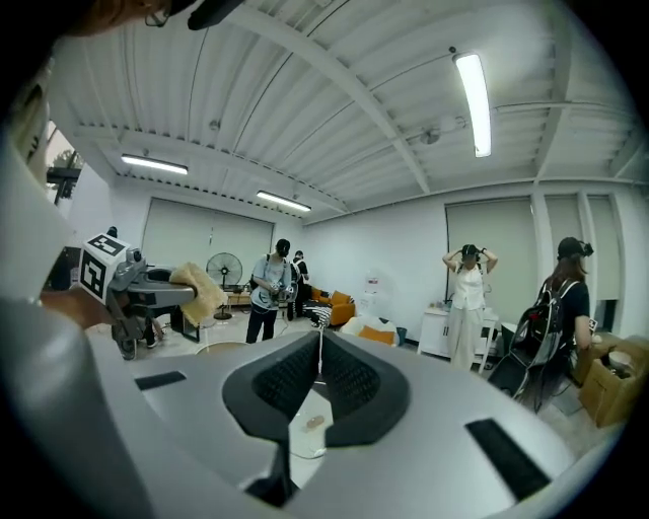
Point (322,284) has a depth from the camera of 428 centimeters.
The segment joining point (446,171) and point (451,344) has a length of 254 centimeters.
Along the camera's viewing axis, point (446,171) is 186 centimeters out.
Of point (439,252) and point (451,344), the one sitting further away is point (439,252).
